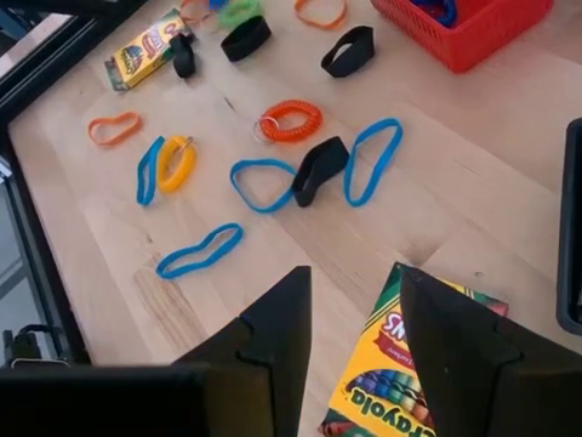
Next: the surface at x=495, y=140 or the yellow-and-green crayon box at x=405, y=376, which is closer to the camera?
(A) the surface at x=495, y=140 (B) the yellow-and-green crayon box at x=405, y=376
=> B
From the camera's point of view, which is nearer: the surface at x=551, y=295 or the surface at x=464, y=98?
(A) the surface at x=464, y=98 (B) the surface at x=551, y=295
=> B
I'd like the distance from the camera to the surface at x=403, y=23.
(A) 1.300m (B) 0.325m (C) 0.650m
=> B
